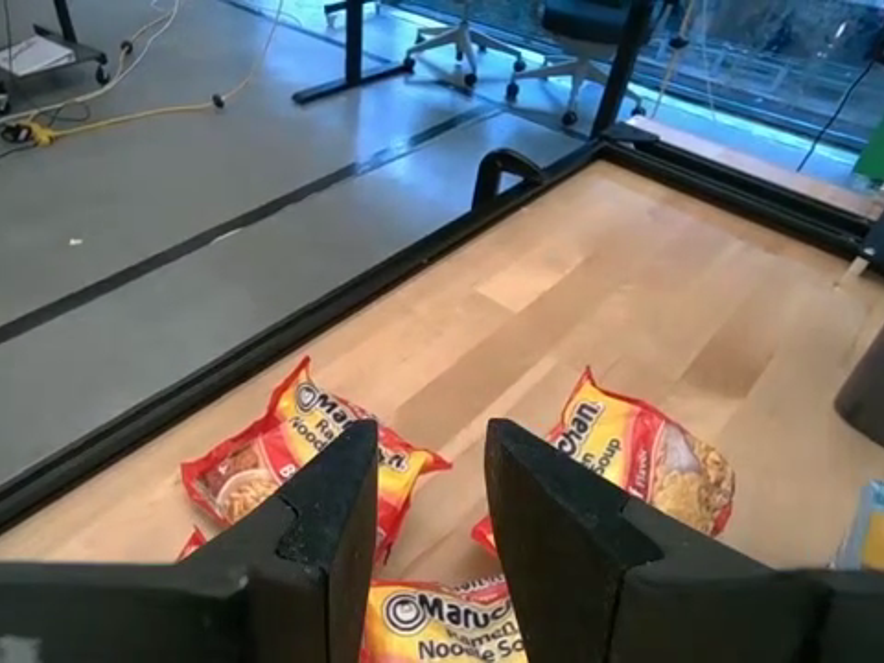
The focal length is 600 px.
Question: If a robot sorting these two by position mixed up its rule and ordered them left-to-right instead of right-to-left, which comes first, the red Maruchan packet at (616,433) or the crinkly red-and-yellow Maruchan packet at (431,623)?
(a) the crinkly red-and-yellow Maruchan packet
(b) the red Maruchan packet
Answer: (a)

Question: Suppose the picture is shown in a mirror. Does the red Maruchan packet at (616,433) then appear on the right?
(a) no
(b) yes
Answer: (a)

